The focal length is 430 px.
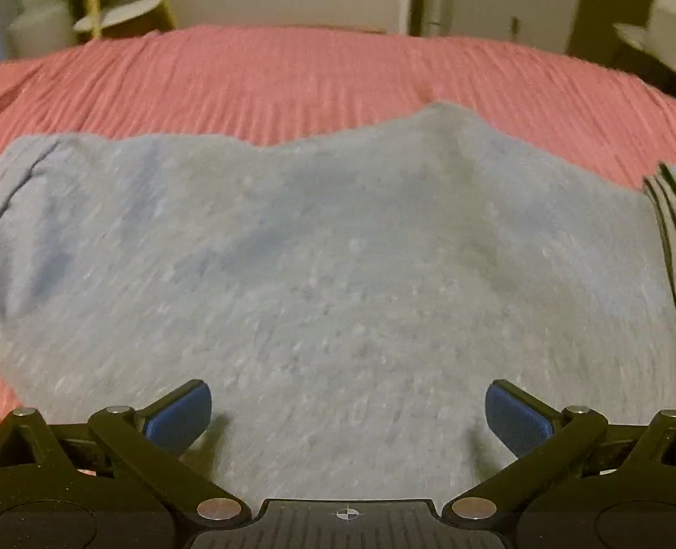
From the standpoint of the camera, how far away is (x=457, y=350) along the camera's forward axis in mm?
197

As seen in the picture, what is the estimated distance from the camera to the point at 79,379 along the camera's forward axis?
175mm

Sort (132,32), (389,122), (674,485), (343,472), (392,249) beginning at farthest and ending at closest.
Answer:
1. (132,32)
2. (389,122)
3. (392,249)
4. (343,472)
5. (674,485)

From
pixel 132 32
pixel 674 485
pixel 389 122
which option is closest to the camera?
pixel 674 485

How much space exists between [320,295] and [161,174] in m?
0.139

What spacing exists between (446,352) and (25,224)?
25.0 centimetres

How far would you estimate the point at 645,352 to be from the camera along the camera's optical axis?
19.3 centimetres

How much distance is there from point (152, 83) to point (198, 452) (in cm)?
37.1

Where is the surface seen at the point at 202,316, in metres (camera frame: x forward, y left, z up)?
(0.204, 0.067, -0.020)

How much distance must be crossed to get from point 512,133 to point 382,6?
1582 mm

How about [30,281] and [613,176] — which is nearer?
[30,281]

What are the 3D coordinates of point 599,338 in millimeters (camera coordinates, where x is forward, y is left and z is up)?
(200, -141, -34)

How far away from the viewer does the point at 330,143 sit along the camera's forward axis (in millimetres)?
276

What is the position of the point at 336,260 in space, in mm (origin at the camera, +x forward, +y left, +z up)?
(227, 1, 7)

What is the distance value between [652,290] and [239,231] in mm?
255

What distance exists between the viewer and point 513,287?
0.220 meters

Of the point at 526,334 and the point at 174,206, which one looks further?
the point at 174,206

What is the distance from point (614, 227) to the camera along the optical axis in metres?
0.248

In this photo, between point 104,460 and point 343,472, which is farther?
point 343,472

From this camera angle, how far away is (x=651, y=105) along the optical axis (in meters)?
0.401

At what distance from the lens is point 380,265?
227 mm

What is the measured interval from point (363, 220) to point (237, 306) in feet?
0.286

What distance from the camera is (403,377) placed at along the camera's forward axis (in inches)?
7.39
